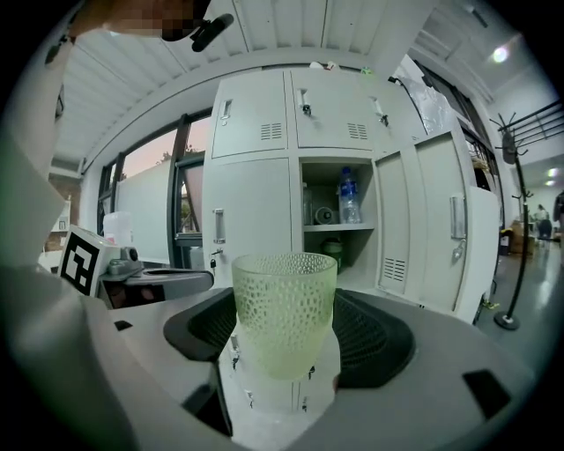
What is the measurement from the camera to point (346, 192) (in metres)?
0.49

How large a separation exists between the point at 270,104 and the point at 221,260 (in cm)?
56.1

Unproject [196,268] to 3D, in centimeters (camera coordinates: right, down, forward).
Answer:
(-88.1, 44.5, 117.3)

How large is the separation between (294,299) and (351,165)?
1.807 feet

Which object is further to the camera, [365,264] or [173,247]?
[173,247]

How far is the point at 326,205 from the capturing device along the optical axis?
743 mm

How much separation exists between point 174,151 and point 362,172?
1739 millimetres

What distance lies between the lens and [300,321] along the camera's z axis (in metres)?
0.06

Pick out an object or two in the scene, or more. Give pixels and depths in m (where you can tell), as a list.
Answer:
- jar (333, 250): 0.506 m
- lockers (250, 203): 0.383 m
- bottle (348, 195): 0.485 m
- cup (285, 313): 0.060 m
- window (149, 185)

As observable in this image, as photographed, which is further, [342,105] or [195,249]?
[195,249]

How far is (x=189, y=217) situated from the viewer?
3.932 feet

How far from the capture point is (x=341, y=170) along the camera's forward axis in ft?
1.68

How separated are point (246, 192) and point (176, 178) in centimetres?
131.7

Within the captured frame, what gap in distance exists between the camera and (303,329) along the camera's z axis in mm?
64

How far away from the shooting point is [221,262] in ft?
1.28

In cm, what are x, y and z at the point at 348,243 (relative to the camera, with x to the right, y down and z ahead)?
(33.3, 9.9, 63.7)

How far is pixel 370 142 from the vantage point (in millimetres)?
357

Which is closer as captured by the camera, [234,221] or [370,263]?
[234,221]
